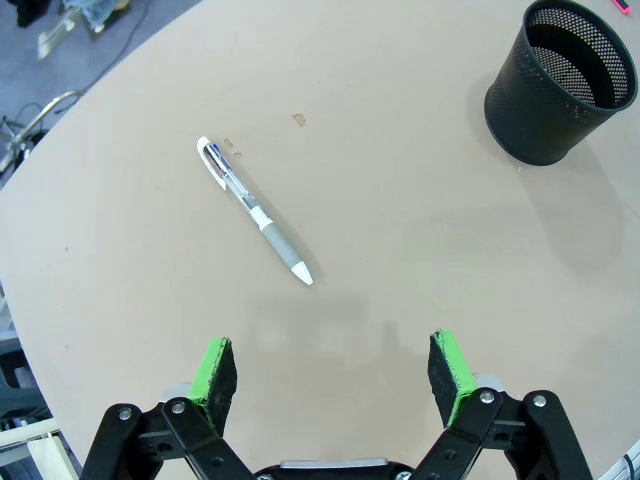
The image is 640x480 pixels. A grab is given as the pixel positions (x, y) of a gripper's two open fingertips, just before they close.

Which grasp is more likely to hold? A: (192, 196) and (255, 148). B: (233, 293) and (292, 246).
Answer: A

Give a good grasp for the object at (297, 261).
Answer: [[235, 218], [268, 191]]

